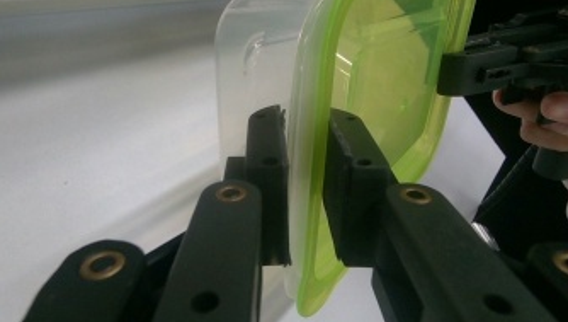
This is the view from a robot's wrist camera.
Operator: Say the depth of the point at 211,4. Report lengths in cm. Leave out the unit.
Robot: 28.9
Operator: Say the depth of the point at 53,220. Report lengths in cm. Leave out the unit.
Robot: 16.8
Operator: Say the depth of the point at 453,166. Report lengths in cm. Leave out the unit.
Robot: 42.3
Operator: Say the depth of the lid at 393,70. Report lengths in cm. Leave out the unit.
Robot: 19.6
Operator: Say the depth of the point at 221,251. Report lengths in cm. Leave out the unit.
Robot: 6.1
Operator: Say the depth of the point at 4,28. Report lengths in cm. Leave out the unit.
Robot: 18.6
